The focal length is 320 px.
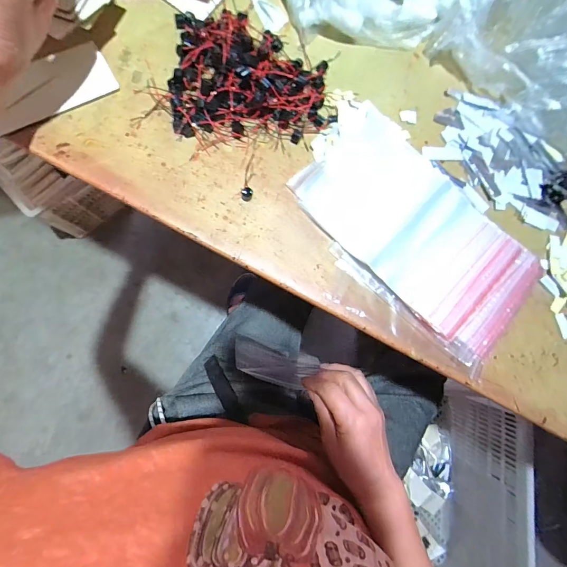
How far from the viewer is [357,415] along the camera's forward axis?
0.319m

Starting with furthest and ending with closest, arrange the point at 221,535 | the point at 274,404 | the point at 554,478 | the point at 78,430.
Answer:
the point at 554,478 → the point at 78,430 → the point at 274,404 → the point at 221,535

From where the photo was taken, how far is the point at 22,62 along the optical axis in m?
0.270

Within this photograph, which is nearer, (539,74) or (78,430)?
(539,74)

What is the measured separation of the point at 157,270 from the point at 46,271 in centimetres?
37.7

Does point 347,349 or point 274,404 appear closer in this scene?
point 274,404

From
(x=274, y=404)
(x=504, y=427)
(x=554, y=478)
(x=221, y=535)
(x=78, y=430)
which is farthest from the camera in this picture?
(x=554, y=478)

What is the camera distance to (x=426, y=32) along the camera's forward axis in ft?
1.246

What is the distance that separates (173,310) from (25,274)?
502mm

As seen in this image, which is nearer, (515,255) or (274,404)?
(515,255)

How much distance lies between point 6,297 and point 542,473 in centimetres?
189.7

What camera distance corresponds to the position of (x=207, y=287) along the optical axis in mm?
1038

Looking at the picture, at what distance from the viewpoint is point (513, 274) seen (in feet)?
1.120

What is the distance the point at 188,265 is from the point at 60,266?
16.58 inches

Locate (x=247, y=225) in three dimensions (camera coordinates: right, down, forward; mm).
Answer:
(-38, -61, 337)

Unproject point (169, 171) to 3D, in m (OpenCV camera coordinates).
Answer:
(-0.121, -0.119, 0.337)

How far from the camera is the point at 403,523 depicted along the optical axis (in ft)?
1.041

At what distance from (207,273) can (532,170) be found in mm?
860

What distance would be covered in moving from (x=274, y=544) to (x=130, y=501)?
0.114 metres

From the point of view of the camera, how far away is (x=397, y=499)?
0.322 meters

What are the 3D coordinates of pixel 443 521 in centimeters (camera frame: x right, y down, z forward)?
(51.3, 76.3, 101.6)

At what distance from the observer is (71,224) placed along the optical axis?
939mm

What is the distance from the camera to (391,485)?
1.060 feet
